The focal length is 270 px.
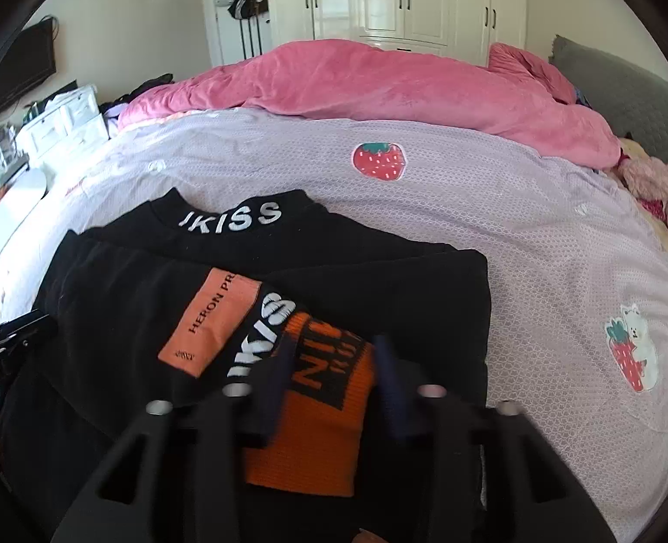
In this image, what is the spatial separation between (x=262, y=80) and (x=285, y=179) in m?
0.355

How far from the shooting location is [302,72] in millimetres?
367

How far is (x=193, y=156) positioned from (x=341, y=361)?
34.3cm

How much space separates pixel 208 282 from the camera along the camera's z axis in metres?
0.156

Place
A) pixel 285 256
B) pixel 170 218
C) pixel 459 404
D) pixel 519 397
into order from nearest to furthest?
pixel 459 404 < pixel 519 397 < pixel 285 256 < pixel 170 218

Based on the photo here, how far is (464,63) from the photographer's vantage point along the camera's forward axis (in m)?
0.300

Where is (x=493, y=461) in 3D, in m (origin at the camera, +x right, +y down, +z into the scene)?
(0.045, 0.054, 0.051)

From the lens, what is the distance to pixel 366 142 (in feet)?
0.955

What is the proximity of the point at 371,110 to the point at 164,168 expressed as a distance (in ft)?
1.001

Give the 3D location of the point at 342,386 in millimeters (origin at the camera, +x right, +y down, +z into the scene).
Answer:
(4, 49, 106)

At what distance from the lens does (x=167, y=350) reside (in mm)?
128

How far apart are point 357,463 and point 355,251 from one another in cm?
12.5

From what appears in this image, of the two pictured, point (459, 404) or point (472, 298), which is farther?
point (472, 298)

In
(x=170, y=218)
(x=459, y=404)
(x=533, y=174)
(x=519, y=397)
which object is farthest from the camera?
(x=533, y=174)

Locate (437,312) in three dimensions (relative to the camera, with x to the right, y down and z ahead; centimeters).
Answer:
(5.5, 2.2, 13.3)

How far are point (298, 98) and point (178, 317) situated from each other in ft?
1.269

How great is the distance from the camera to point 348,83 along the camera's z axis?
1.067 ft

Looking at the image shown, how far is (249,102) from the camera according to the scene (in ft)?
1.414

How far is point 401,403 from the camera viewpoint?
0.243ft

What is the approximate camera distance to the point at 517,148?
29.5 centimetres

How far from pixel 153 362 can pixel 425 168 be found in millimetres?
288

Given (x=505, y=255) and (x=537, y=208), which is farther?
(x=537, y=208)

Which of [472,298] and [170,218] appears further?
[170,218]
